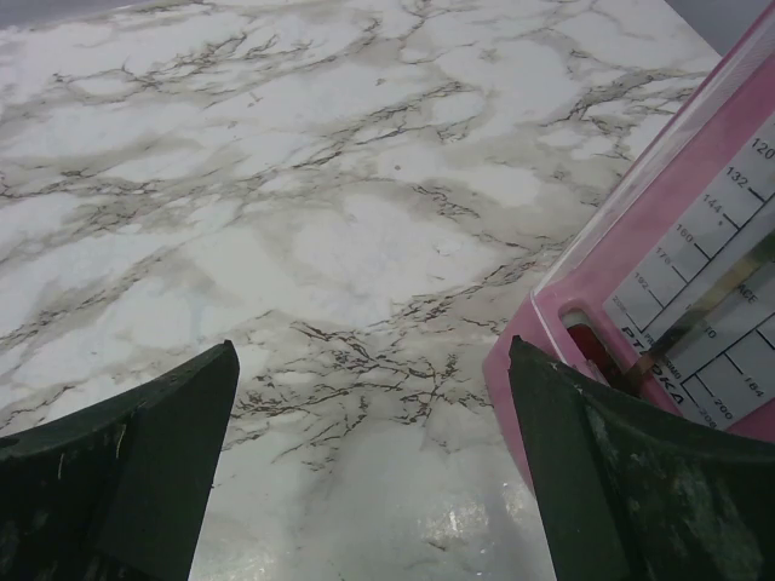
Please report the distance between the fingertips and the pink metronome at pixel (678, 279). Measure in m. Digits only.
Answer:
0.086
